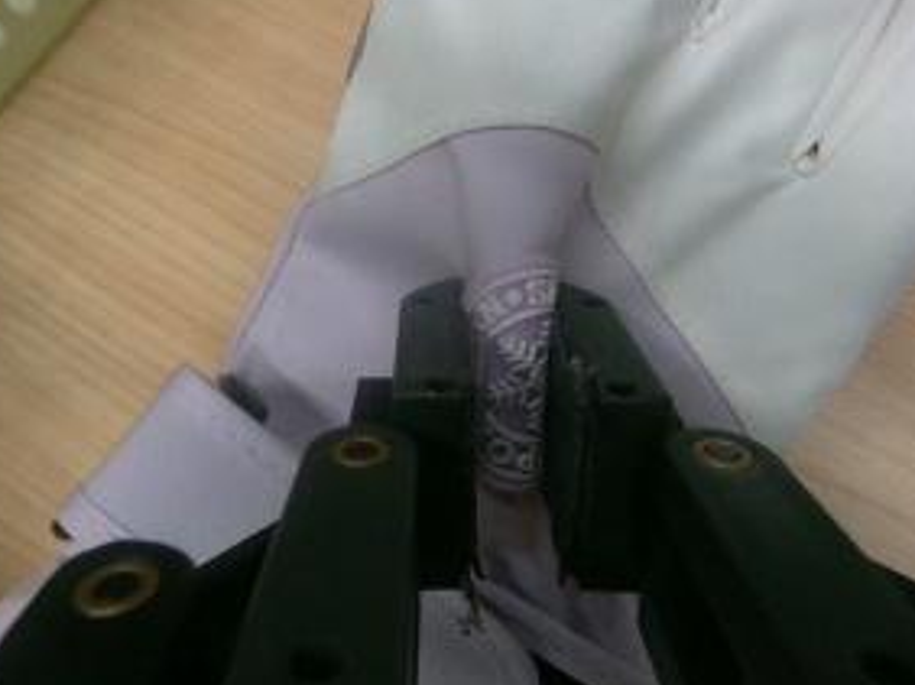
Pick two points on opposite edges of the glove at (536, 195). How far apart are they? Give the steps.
Actual size: about 8.5 cm
Edges: (347, 87), (842, 372)
Size in the image = sqrt((842 - 347)^2 + (372 - 87)^2) = 571 px
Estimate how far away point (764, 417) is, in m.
0.112
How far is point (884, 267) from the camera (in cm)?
9.7
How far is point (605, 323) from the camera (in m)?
0.086
